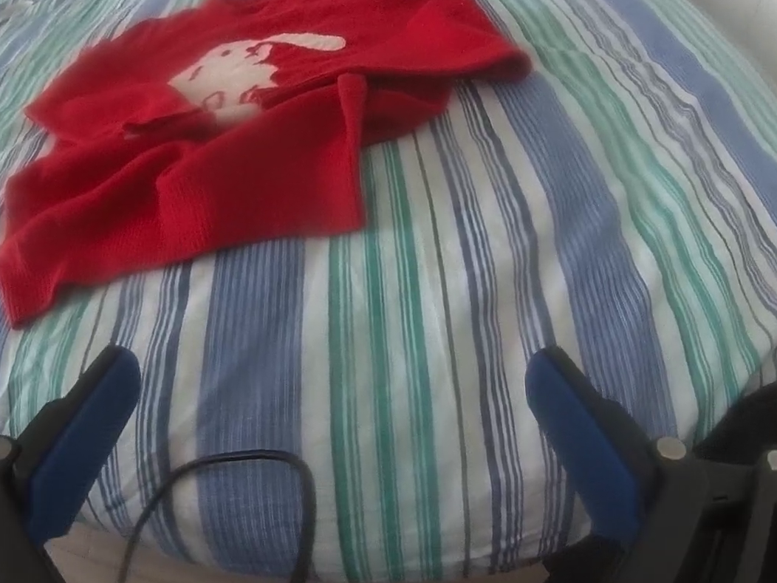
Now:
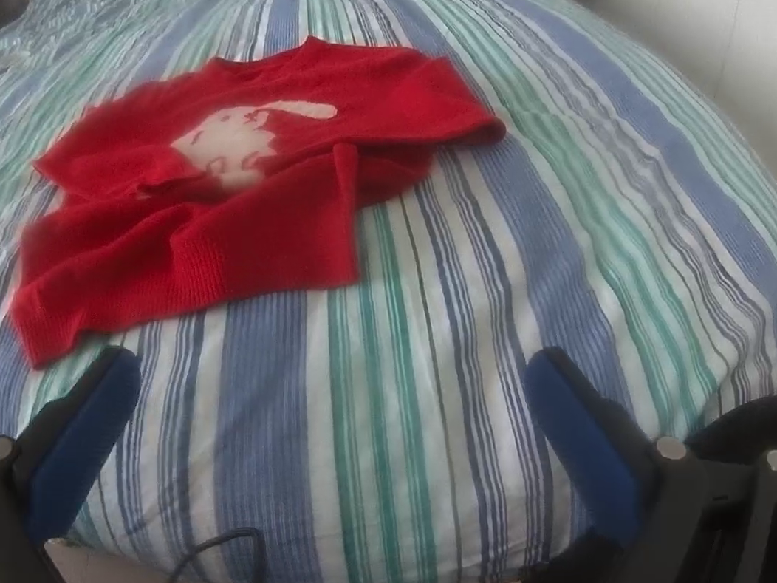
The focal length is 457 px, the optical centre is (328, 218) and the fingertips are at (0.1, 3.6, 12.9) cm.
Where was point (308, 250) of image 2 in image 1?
[308, 192]
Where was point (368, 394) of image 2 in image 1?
[372, 358]
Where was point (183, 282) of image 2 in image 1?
[169, 228]
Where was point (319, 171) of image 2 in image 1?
[322, 102]
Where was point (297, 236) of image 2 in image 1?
[295, 176]
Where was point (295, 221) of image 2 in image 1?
[294, 159]
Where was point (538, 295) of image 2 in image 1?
[567, 250]
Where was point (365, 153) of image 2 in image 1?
[375, 84]
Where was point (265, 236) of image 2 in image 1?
[260, 176]
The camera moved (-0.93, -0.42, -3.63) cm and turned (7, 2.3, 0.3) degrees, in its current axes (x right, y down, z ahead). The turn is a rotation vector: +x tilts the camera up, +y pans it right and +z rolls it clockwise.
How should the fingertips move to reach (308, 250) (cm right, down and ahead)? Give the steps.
In image 1: (308, 192)
Lens distortion: small
With the camera's turn undone = (308, 192) rotated by (-7, -2.3, -0.3) degrees = (290, 248)
Shift in x = 290 − 308 = -18 px
Pixels from centre = 290 − 328 = -38 px
Depth = (focal length × move right − pixels from centre × move ahead) ÷ shift = (457 × (-0.93) − (-38) × (-3.63)) ÷ (-18) = (-425.01 − 137.94) ÷ (-18) = -562.95 ÷ (-18) = 31.3 cm
Right of the camera = (x − centre x) × depth ÷ focal length = (308 − 328) × 31.3 ÷ 457 = -1.4 cm
Down from the camera = (y − centre y) × depth ÷ focal length = (250 − 218) × 31.3 ÷ 457 = 2.2 cm
Offset = (right, down, depth) − fingertips = (-1.4, 2.2, 31.3) − (0.1, 3.6, 12.9) = (-1.5, -1.4, 18.4) cm
Is that point where the fingertips would close? no
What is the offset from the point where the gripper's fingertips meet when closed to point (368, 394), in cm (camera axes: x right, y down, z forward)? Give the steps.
In image 1: (372, 358)
Lens distortion: too large to triangulate
Depth ≈ 24.9 cm
Right of the camera ≈ 2.3 cm
Down from the camera ≈ 10.1 cm
Offset = (right, down, depth) − fingertips = (2.3, 10.1, 24.9) − (0.1, 3.6, 12.9) = (2.2, 6.5, 12.0) cm
Is that point where the fingertips would close? no
